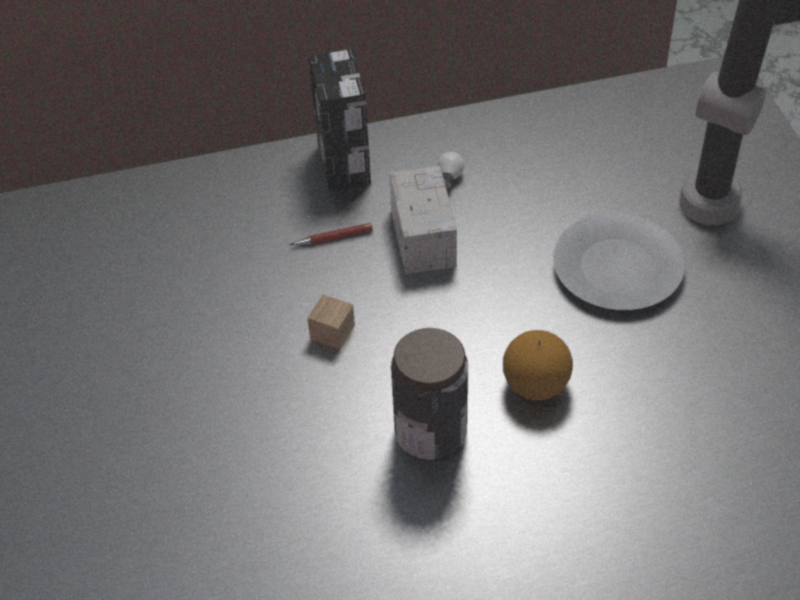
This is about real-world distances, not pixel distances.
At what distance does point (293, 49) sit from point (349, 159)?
15.59 inches

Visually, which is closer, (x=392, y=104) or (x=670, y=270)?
(x=670, y=270)

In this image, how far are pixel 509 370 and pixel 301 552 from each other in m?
0.319

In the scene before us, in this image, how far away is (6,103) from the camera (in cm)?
202.6

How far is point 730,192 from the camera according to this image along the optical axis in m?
1.728

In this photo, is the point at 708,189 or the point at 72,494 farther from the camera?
the point at 708,189

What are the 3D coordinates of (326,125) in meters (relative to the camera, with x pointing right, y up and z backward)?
(-0.096, 0.228, -1.709)

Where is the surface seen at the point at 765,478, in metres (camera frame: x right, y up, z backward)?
(0.415, -0.203, -1.484)

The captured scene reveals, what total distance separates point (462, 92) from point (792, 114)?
105.1 cm

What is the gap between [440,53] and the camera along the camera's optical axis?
2.163m

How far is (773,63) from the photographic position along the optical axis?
305.9 centimetres

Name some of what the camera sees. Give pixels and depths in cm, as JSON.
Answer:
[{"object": "plate", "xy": [619, 261], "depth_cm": 169.7}, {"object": "box", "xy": [340, 119], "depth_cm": 170.6}]

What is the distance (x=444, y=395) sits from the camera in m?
1.416

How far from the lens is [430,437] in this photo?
147.2cm

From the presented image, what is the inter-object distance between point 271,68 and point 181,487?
0.842 m

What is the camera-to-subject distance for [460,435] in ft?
4.915

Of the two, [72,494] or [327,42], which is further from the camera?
[327,42]

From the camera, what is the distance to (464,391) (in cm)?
144.4
